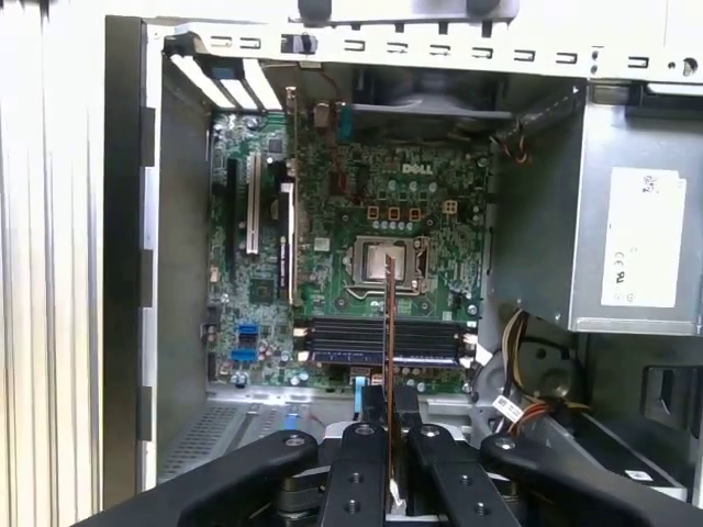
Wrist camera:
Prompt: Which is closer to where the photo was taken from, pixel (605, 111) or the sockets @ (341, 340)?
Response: pixel (605, 111)

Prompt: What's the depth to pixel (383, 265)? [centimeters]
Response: ~38.5 centimeters

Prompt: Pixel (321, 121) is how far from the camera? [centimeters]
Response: ~35.6 centimeters

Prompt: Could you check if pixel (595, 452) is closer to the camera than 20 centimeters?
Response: no

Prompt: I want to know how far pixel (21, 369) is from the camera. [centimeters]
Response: ~40.7 centimeters

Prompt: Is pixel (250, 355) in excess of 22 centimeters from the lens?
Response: yes

